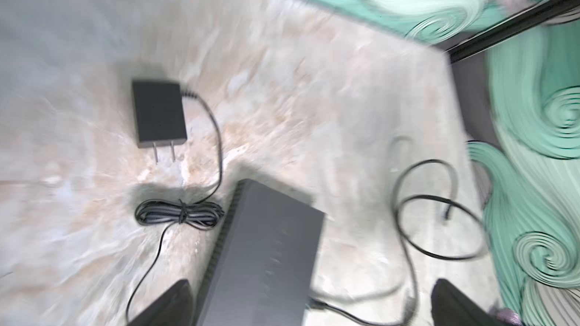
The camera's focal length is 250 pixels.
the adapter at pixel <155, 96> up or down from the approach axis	up
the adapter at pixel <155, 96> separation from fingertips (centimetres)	19
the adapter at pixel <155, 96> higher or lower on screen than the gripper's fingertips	higher
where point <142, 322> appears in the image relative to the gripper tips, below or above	below
